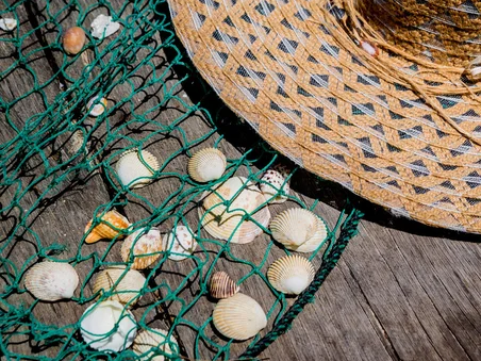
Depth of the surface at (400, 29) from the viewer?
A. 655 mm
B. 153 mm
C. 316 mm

A

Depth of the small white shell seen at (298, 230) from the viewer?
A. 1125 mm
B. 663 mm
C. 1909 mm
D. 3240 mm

B

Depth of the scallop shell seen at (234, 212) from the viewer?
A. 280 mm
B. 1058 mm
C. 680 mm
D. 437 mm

C

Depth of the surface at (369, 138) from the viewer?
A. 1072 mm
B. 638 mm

B

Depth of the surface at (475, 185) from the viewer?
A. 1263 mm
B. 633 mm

B

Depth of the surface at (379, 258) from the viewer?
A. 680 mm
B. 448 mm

A

